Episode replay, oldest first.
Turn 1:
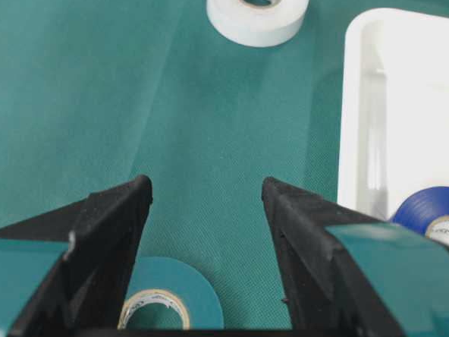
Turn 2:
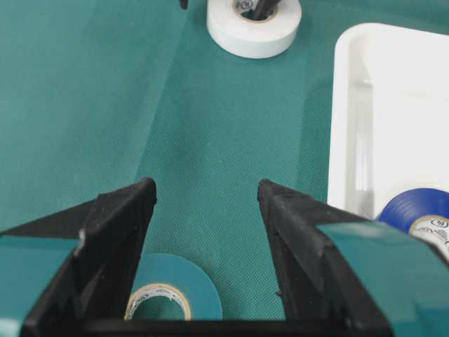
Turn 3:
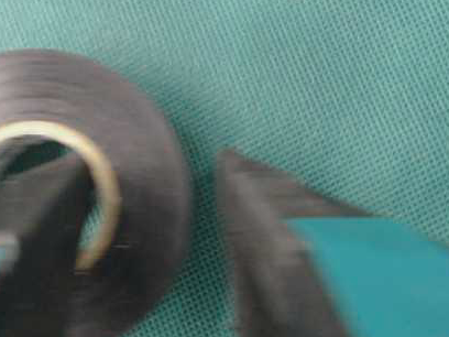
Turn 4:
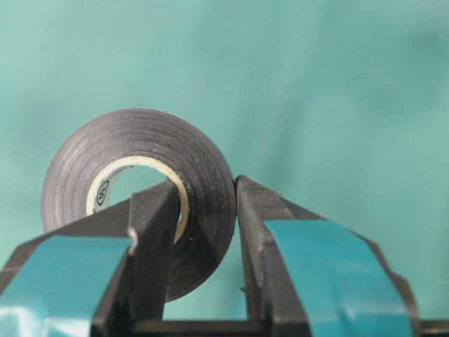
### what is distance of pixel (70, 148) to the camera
0.154 m

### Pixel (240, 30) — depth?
0.284 m

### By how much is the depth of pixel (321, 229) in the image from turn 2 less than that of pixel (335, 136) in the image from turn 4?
0.175 m

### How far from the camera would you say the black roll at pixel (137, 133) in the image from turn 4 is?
0.154 m

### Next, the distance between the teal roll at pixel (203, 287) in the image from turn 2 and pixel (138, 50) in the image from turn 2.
0.200 m

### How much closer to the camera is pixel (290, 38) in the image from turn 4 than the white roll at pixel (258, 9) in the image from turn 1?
0.068 m

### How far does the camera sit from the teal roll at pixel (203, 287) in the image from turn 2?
0.256 m

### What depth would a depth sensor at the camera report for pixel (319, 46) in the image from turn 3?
0.180 m

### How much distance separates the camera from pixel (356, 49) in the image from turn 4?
0.280 m

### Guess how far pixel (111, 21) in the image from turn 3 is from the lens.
0.181 m

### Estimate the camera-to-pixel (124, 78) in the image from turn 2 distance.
0.346 m

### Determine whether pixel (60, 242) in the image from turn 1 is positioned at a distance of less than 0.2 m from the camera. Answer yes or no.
yes

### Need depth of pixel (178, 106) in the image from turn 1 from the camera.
0.334 m

